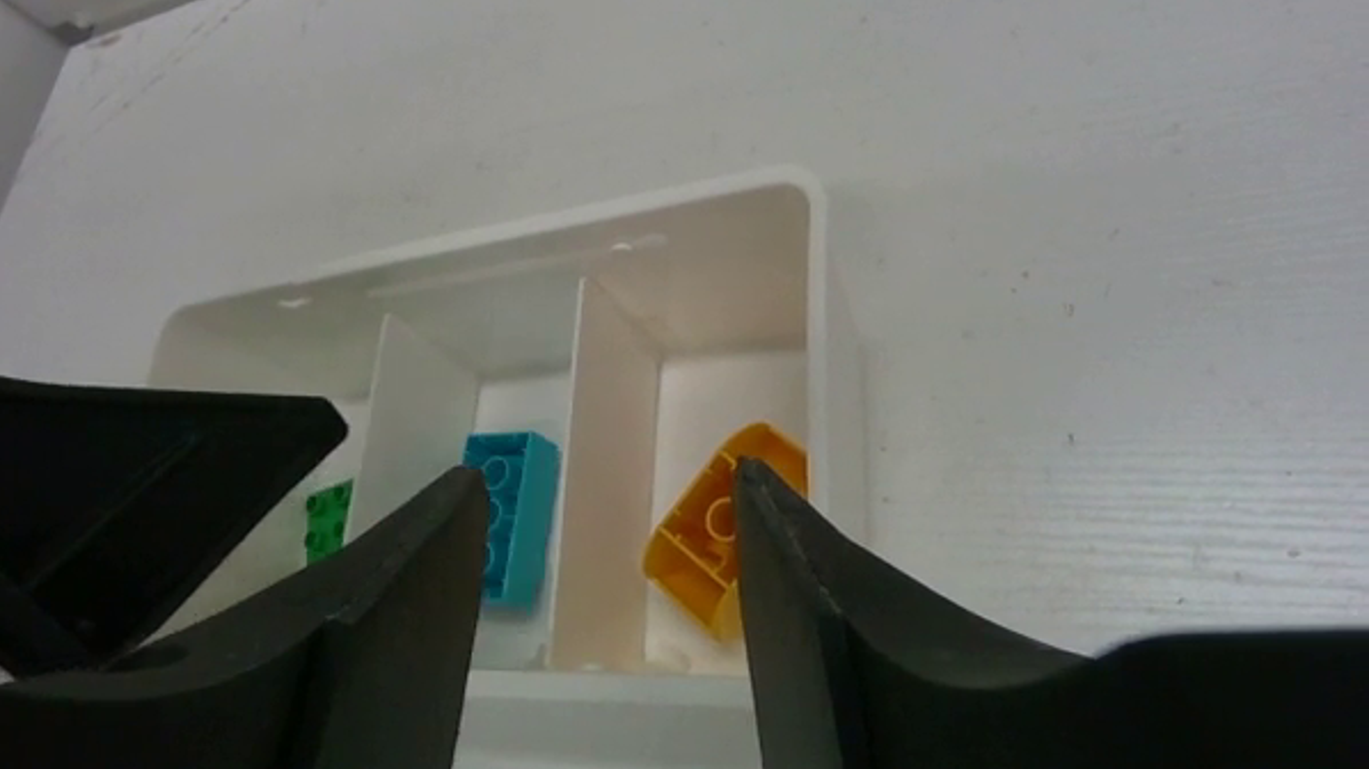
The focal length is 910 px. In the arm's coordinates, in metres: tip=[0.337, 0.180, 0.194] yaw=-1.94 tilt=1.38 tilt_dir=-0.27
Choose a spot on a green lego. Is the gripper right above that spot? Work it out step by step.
Green lego: pixel (328, 506)
Going straight down, the gripper lands at: (873, 651)
Error right in the image ≈ -0.227 m
Error up in the image ≈ 0.079 m
Image right, in the arm's axes = (cos(yaw), sin(yaw)) = (cos(-1.94), sin(-1.94)) = (-0.361, -0.933)
Image up, in the arm's axes = (-sin(yaw), cos(yaw)) = (0.933, -0.361)
Move = error right × image right + error up × image up = -0.227 × (-0.361, -0.933) + 0.079 × (0.933, -0.361) = (0.156, 0.183) m
Target = tip + move = (0.337, 0.180) + (0.156, 0.183) = (0.493, 0.363) m
Distance to move = √(0.156² + 0.183²) = 0.240 m
Lined up (within 0.02 m)? 0.240 ≥ 0.02, so no
